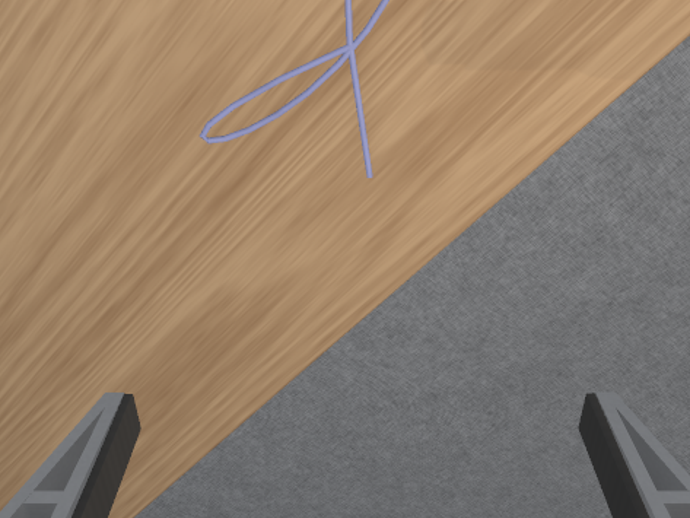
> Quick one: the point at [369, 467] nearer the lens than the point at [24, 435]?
nope
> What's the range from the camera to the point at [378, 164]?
approximately 16.9 in
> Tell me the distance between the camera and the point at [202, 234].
approximately 18.1 in
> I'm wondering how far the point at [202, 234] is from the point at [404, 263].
approximately 5.8 in
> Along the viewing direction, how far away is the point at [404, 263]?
approximately 18.7 in
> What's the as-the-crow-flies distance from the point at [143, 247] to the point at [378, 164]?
approximately 7.0 in
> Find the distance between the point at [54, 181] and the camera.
approximately 17.3 in
